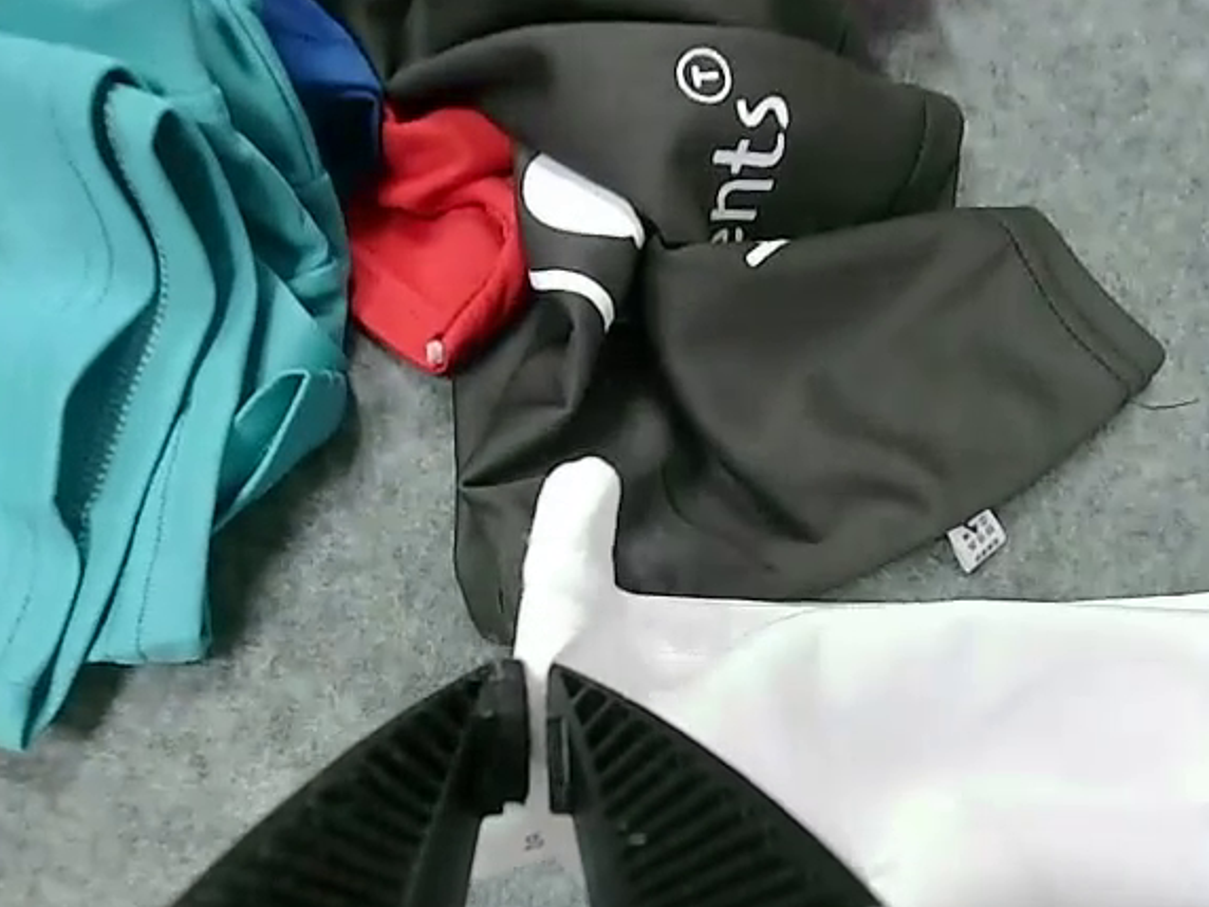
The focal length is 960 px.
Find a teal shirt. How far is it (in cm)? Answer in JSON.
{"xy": [142, 242], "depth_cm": 21.2}
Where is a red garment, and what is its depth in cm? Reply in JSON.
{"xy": [438, 263], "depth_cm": 25.1}
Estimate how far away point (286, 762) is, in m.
0.216
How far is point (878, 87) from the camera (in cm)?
23.8
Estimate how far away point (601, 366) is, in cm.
23.0
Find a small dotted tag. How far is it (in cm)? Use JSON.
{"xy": [979, 538], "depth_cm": 24.0}
